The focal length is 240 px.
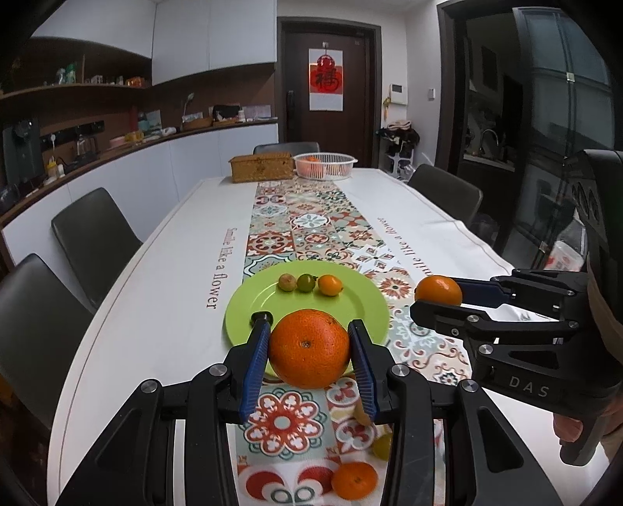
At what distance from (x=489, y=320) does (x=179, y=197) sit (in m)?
2.115

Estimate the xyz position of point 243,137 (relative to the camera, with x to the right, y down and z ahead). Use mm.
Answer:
(-506, -988, 1625)

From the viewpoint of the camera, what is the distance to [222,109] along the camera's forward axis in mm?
1621

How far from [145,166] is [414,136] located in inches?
83.95

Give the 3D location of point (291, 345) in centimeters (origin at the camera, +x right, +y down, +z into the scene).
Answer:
(-0.8, 3.6, 10.4)

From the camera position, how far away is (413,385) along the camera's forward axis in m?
0.068

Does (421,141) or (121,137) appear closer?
(121,137)

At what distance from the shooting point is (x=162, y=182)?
141.7 cm

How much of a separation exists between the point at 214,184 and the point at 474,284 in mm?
1010

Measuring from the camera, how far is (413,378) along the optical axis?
0.071 metres

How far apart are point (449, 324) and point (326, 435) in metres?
0.169

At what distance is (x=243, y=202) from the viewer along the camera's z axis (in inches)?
28.16

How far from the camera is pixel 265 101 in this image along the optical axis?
1687 mm

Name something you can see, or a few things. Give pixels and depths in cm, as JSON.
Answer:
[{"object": "green plate", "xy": [362, 308], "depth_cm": 32.7}, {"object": "wicker box", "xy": [261, 166], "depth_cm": 88.9}, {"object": "white basket", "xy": [325, 166], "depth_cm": 86.5}]

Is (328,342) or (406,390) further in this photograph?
(328,342)

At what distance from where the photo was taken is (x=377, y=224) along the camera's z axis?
1.884 ft

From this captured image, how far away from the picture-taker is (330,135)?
2121 millimetres

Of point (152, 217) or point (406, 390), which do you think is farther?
point (152, 217)
